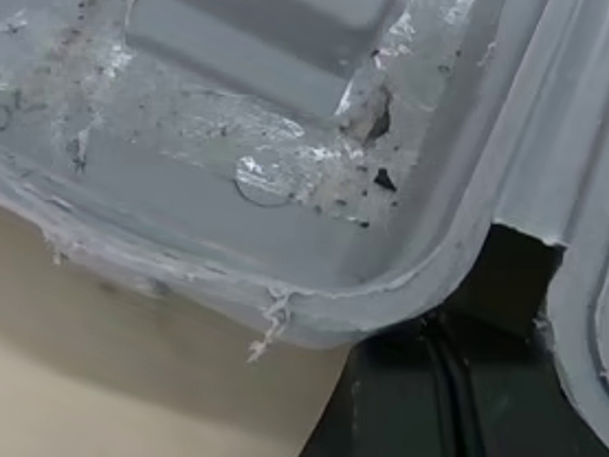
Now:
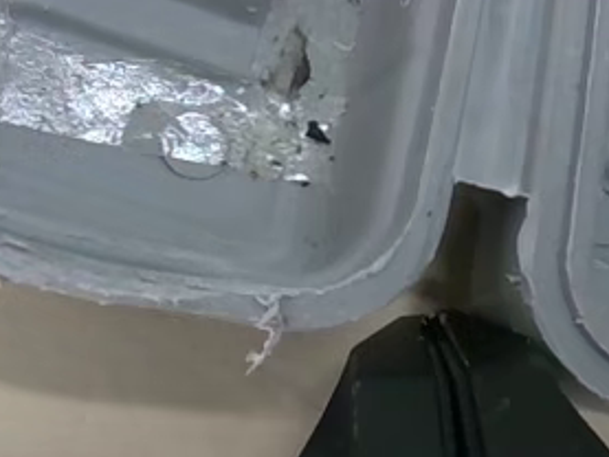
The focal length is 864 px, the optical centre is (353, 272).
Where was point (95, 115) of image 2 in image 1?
moved
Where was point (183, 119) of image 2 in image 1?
moved
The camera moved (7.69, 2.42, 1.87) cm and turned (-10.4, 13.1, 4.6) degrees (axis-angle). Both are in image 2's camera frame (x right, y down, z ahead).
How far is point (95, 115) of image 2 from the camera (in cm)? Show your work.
Same point in image 1: it moved, so can't triangulate
Depth ~ 9.5 cm
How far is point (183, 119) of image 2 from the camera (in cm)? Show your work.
Same point in image 1: it moved, so can't triangulate
Depth ~ 9.8 cm
